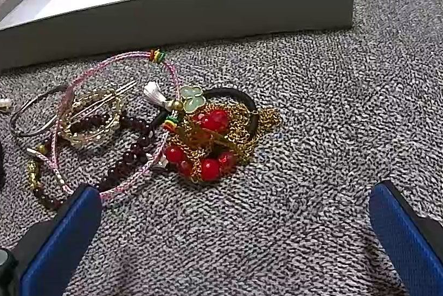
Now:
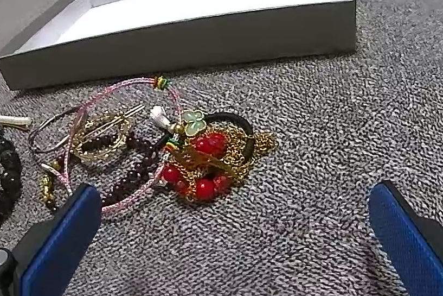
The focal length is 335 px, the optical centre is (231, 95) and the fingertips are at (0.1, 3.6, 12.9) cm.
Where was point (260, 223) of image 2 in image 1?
[271, 203]
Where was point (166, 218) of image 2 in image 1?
[169, 202]
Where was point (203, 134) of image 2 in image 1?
[203, 110]
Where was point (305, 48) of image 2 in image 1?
[301, 22]
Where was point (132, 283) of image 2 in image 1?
[137, 274]
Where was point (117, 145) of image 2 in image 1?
[110, 125]
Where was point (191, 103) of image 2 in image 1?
[187, 78]
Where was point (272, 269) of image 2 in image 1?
[288, 250]
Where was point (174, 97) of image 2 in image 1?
[171, 71]
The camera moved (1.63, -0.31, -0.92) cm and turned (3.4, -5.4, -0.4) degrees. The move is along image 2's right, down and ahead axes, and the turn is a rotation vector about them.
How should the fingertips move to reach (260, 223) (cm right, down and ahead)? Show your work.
Same point in image 1: (271, 203)
Lens distortion: small
With the camera's turn undone = (271, 203) rotated by (-3.4, 5.4, 0.4) degrees = (304, 228)
Shift in x = 304 - 260 = 44 px
Pixels from centre = 304 - 231 = 73 px
Depth = (focal length * move right - pixels from centre * move ahead) / shift = (335 * 1.63 - 73 * (-0.92)) / 44 = (546.05 - (-67.16)) / 44 = 613.21 / 44 = 13.9 cm
Right of the camera ≈ 1.3 cm
Down from the camera ≈ 5.6 cm
From the fingertips = (right, down, depth) - fingertips = (1.3, 5.6, 13.9) - (0.1, 3.6, 12.9) = (1.2, 2.0, 1.0) cm
Between the fingers? no
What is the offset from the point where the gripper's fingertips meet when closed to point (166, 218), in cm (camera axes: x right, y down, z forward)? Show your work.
Same point in image 1: (169, 202)
Lens distortion: small
With the camera's turn undone = (169, 202) rotated by (-3.4, 5.4, 0.4) degrees = (199, 222)
Shift in x = 199 - 166 = 33 px
Pixels from centre = 199 - 231 = -32 px
Depth = (focal length * move right - pixels from centre * move ahead) / shift = (335 * 1.63 - (-32) * (-0.92)) / 33 = (546.05 - 29.44) / 33 = 516.61 / 33 = 15.7 cm
Right of the camera ≈ -3.2 cm
Down from the camera ≈ 6.1 cm
From the fingertips = (right, down, depth) - fingertips = (-3.2, 6.1, 15.7) - (0.1, 3.6, 12.9) = (-3.3, 2.5, 2.8) cm
Between the fingers? no
